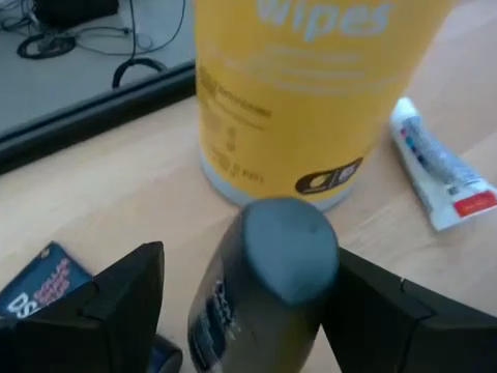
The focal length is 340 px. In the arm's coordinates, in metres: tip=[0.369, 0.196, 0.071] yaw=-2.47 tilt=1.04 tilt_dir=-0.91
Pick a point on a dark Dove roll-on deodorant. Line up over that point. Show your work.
Dark Dove roll-on deodorant: at (271, 273)
Spot straight below the gripper: (232, 248)
Offset right in the image ~ 0.006 m
Offset up in the image ~ -0.021 m
Image right, in the arm's axes = (cos(yaw), sin(yaw)) = (cos(-2.47), sin(-2.47)) = (-0.783, -0.622)
Image up, in the arm's axes = (-sin(yaw), cos(yaw)) = (0.622, -0.783)
Move = offset right * image right + offset up * image up = 0.006 * (-0.783, -0.622) + (-0.021) * (0.622, -0.783) = (-0.018, 0.013) m
Target = tip + move = (0.369, 0.196) + (-0.018, 0.013) = (0.351, 0.209) m
Distance to move = sqrt((-0.018)**2 + 0.013**2) = 0.022 m
Lined up before moving (within 0.02 m)? 0.022 >= 0.02, so no
